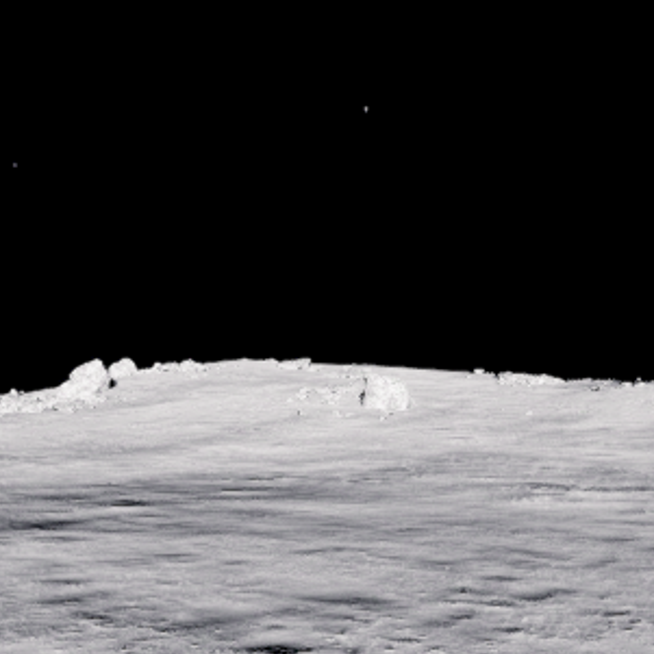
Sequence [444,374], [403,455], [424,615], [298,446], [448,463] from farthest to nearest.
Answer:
[444,374], [298,446], [403,455], [448,463], [424,615]

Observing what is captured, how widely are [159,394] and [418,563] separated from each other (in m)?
43.3

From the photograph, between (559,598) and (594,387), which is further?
(594,387)

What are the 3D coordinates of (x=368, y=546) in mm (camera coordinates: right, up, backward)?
(719, -3812, -11423)

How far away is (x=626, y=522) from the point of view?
13.8 m

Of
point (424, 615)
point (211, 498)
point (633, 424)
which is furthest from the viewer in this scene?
point (633, 424)

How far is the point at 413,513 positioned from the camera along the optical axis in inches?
601

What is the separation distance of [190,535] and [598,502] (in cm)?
1024

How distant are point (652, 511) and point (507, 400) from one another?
102 ft

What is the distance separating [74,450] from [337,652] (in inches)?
1225

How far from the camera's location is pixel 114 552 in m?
11.0

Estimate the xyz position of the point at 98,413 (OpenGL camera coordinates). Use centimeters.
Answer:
(-1468, -604, -4586)

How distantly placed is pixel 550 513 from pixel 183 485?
11.9 meters

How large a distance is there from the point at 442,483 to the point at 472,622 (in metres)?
13.9

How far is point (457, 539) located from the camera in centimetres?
1198

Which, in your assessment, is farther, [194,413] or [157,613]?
[194,413]

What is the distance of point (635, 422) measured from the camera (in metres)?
36.6

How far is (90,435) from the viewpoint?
39097mm

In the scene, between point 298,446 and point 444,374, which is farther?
point 444,374

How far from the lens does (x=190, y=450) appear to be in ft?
109

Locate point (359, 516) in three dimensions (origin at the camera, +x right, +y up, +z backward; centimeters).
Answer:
(75, -429, -1500)

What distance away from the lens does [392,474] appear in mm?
23567

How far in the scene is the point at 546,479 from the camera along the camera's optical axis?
2150 cm
